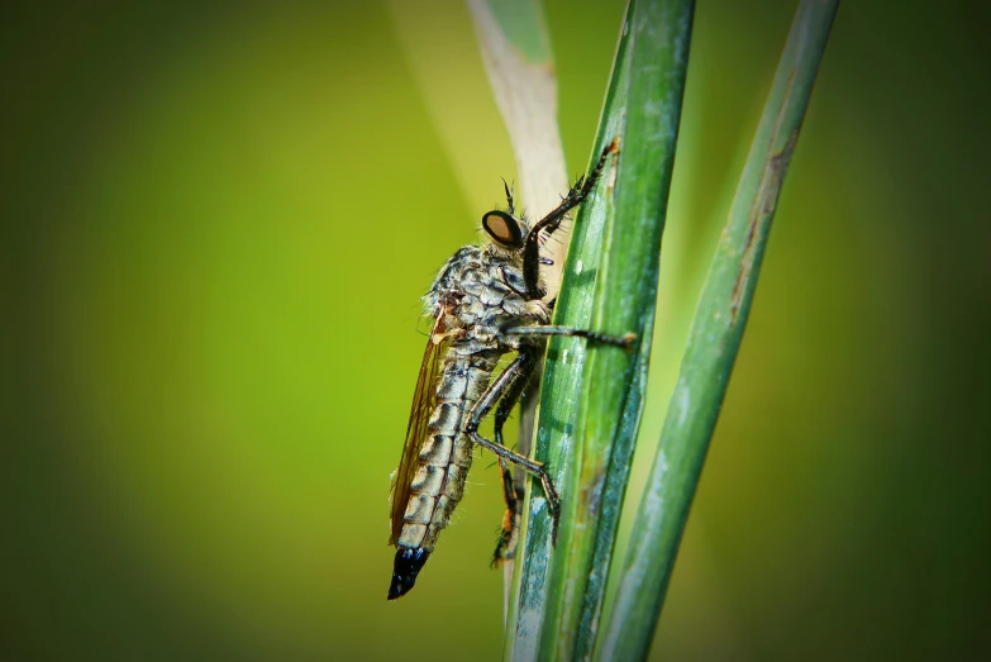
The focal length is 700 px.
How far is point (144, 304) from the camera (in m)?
0.046
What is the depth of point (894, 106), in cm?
3.3
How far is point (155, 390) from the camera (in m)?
0.045
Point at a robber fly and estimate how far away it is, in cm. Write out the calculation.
Location: (465, 382)
Edges: (400, 595), (617, 139)
Size in pixels = √((617 − 400)² + (595 − 139)²) = 505 px
Physical size ≈ 2.8 cm
Depth = focal length × physical size ÷ size in pixels = 700 × 2.8 ÷ 505 = 3.9 cm
